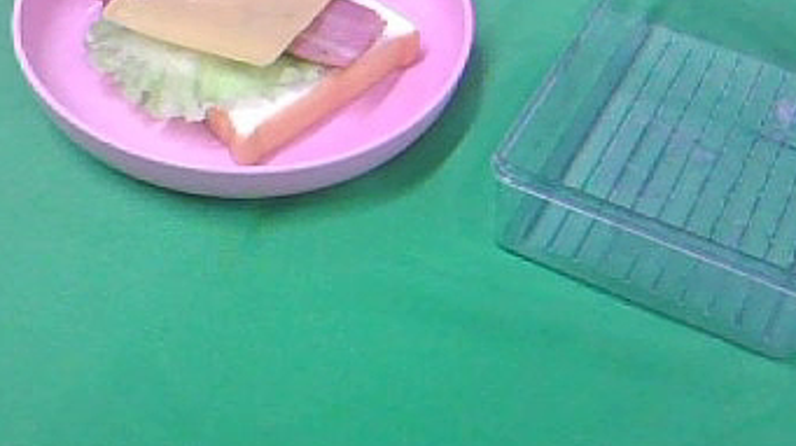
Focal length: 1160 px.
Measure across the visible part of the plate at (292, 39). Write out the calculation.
Physical size ≈ 19.9 cm
Opposite edges: (15, 39), (470, 39)
Apparent size = 470 − 15 = 455 px
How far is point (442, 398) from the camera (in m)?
0.423
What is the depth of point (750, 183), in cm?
49.5
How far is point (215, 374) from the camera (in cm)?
42.8
